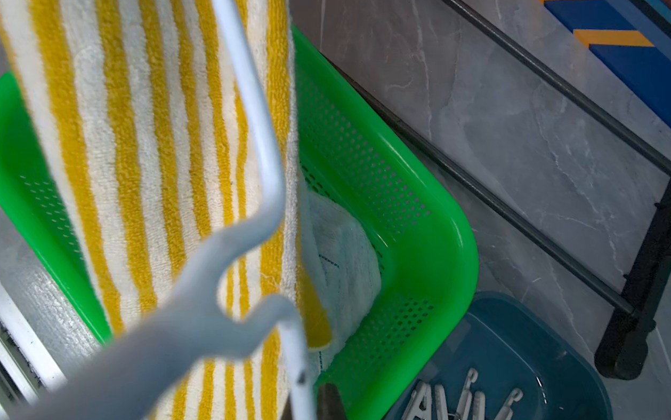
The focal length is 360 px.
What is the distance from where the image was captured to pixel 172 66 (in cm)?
12.1

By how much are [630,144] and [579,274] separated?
0.610 feet

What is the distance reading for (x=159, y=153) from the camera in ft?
0.421

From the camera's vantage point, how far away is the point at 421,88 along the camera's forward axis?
1.472 feet

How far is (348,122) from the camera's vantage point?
1.066 feet

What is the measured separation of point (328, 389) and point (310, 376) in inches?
0.72

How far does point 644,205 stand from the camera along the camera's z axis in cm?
46.8

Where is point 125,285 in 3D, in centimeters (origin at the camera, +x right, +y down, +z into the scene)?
(-8.4, 2.8, 13.9)

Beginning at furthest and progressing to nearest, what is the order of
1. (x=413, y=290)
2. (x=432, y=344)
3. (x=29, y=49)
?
(x=413, y=290)
(x=432, y=344)
(x=29, y=49)

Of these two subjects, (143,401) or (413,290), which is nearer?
(143,401)

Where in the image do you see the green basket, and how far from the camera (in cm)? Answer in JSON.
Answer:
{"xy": [454, 229], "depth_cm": 30.7}

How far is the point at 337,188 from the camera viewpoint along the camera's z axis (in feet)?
1.271

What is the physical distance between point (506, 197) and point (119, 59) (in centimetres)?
42.7

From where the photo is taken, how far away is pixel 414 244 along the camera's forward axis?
35.3cm

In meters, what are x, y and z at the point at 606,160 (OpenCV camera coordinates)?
(0.341, -0.059, 0.473)

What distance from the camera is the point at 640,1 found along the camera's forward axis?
0.442 meters

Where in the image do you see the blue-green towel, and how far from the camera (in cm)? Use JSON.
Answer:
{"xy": [345, 256], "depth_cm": 35.5}

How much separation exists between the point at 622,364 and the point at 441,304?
239 mm

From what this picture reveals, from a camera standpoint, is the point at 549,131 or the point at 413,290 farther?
the point at 549,131
